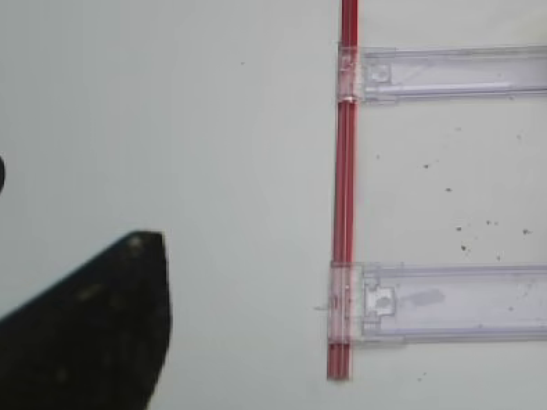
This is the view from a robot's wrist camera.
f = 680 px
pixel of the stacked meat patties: Not in this picture.
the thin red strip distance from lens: 0.403 m.
